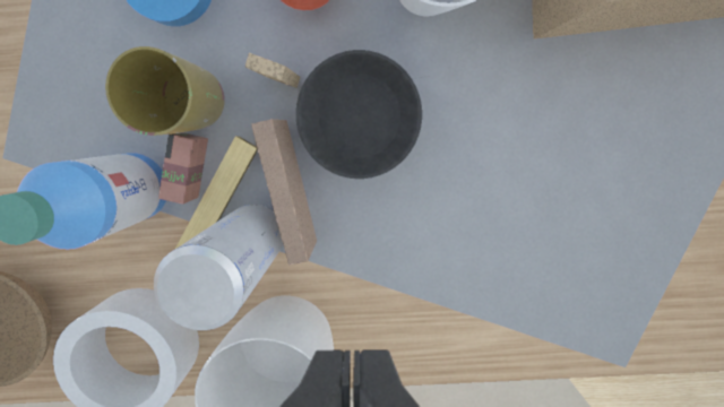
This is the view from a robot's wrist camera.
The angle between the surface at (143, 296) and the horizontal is 90°.
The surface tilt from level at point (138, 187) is 90°.
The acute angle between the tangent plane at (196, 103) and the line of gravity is 1°.
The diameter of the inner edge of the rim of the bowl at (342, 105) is 0.092 m.
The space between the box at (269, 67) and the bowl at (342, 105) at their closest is 0.009 m.
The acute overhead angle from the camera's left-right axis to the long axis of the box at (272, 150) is 77°.
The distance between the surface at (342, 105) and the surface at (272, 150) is 0.077 m.
